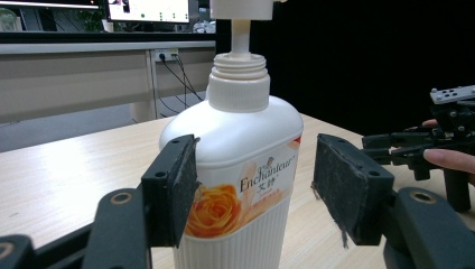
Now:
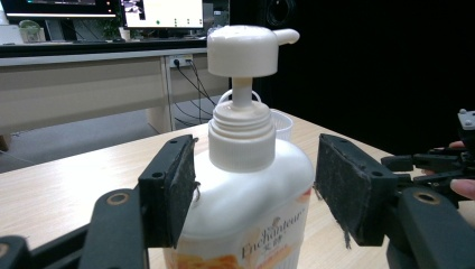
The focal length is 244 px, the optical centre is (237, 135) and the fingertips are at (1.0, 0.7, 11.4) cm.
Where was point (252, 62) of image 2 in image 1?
[251, 5]
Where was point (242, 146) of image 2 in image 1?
[240, 86]
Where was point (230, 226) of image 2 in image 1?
[230, 157]
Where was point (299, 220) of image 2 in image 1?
[290, 166]
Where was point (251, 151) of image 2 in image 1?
[248, 92]
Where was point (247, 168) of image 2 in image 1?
[244, 109]
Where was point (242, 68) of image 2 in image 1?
[242, 10]
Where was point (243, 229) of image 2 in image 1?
[242, 161]
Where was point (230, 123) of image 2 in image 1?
[229, 66]
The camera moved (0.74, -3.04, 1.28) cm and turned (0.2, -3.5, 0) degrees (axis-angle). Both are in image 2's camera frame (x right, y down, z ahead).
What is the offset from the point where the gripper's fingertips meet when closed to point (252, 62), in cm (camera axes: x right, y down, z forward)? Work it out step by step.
In image 1: (251, 5)
Lens distortion: small
Corrected for the turn = (251, 5) rotated by (-0.2, 3.5, 0) degrees = (266, 5)
Parallax in y = 5 - 62 = -57 px
Pixels from centre = 5 - 135 = -130 px
Depth = (focal length · move down - pixels from centre · move ahead) / parallax = (244 · (-3.04) - (-130) · 1.28) / (-57) = (-741.76 - (-166.4)) / (-57) = -575.36 / (-57) = 10.1 cm
Right of the camera = (x - centre x) · depth / focal length = (252 - 237) · 10.1 / 244 = 0.6 cm
Down from the camera = (y - centre y) · depth / focal length = (62 - 135) · 10.1 / 244 = -3.0 cm
From the fingertips = (right, down, depth) - fingertips = (0.6, -3.0, 10.1) - (1.0, 0.7, 11.4) = (-0.4, -3.7, -1.3) cm
Between the fingers? no
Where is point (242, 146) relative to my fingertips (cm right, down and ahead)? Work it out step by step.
In image 1: (240, 86)
Lens distortion: small
Corrected for the turn = (240, 86) rotated by (-0.2, 3.5, 0) degrees = (255, 87)
Parallax in y = 87 - 146 = -59 px
Pixels from centre = 87 - 135 = -48 px
Depth = (focal length · move down - pixels from centre · move ahead) / parallax = (244 · (-3.04) - (-48) · 1.28) / (-59) = (-741.76 - (-61.44)) / (-59) = -680.32 / (-59) = 11.5 cm
Right of the camera = (x - centre x) · depth / focal length = (242 - 237) · 11.5 / 244 = 0.2 cm
Down from the camera = (y - centre y) · depth / focal length = (146 - 135) · 11.5 / 244 = 0.5 cm
From the fingertips = (right, down, depth) - fingertips = (0.2, 0.5, 11.5) - (1.0, 0.7, 11.4) = (-0.8, -0.2, 0.1) cm
Between the fingers? yes
